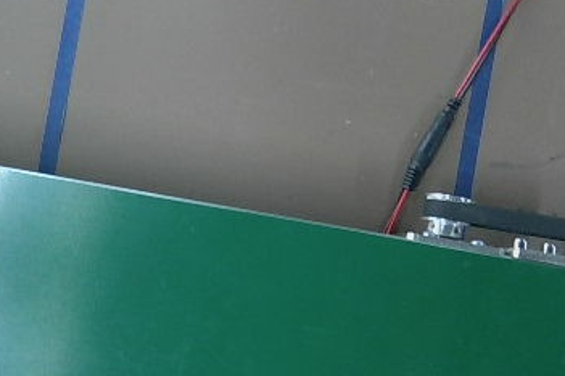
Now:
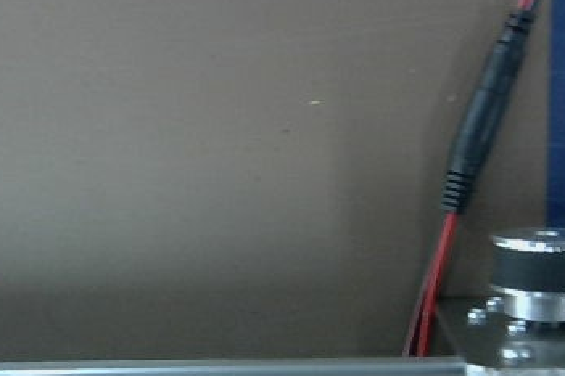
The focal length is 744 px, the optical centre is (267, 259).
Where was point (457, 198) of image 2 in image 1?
[411, 182]
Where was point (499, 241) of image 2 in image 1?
[429, 196]
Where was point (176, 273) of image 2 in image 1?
[257, 194]
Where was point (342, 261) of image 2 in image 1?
[345, 205]
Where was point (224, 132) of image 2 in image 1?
[299, 126]
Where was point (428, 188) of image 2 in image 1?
[396, 176]
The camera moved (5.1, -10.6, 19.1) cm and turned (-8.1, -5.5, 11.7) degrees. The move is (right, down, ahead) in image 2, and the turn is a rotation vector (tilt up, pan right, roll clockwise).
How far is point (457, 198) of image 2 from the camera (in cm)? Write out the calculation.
Match in image 1: (411, 182)
Lens distortion: small
Without the rotation = (411, 182) rotated by (8.1, 5.5, -11.7) degrees = (461, 34)
Shift in y = 34 - 198 = -164 px
Pixels from centre = 34 - 259 = -225 px
Depth = (focal length * move down - pixels from centre * move ahead) / shift = (744 * (-10.6) - (-225) * 19.1) / (-164) = (-7886.4 - (-4297.5)) / (-164) = -3588.9 / (-164) = 21.9 cm
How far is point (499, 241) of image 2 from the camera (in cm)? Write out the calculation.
Match in image 1: (429, 196)
Lens distortion: small
Without the rotation = (429, 196) rotated by (8.1, 5.5, -11.7) degrees = (482, 45)
Shift in y = 45 - 241 = -196 px
Pixels from centre = 45 - 259 = -214 px
Depth = (focal length * move down - pixels from centre * move ahead) / shift = (744 * (-10.6) - (-214) * 19.1) / (-196) = (-7886.4 - (-4087.4)) / (-196) = -3799 / (-196) = 19.4 cm
